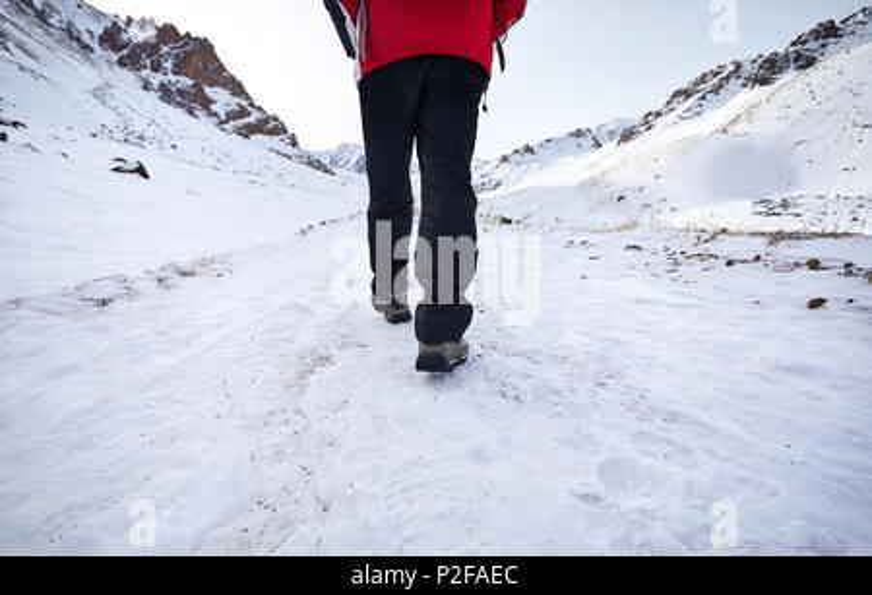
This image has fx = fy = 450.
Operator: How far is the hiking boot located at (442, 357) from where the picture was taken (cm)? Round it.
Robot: 124 centimeters.
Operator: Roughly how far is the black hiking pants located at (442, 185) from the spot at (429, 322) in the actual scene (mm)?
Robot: 392 millimeters.
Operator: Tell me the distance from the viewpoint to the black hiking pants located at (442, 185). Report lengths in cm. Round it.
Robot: 127 centimeters.
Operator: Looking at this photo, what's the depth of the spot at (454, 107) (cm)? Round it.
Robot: 124 centimeters.
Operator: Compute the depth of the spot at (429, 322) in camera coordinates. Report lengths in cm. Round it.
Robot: 123 centimeters.
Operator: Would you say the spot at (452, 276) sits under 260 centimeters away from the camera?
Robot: Yes.
